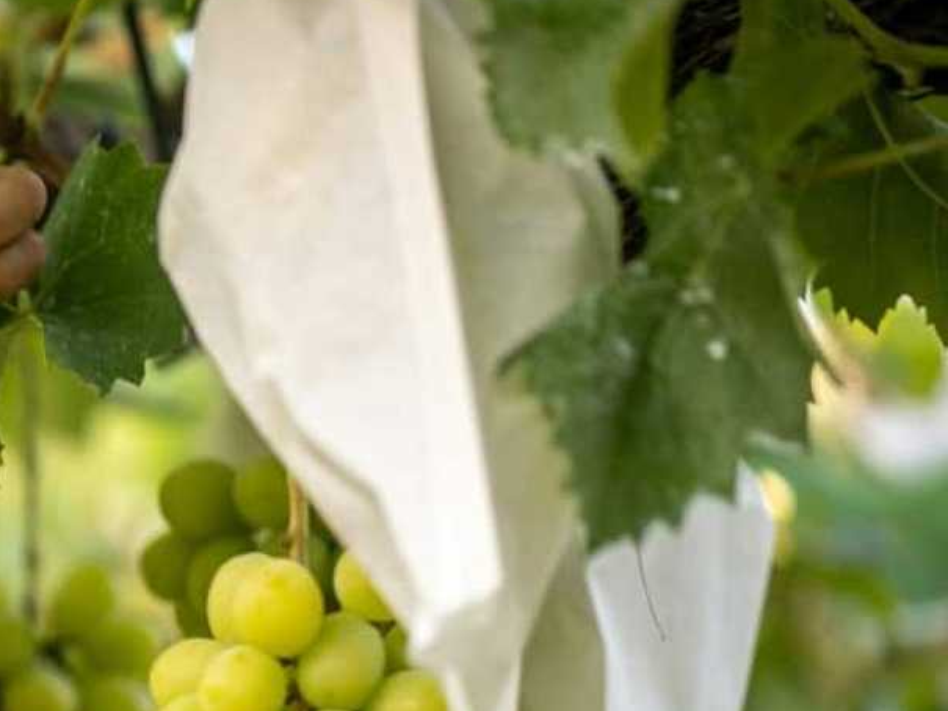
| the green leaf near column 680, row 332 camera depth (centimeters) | 80 |
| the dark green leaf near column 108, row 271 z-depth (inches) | 37 |
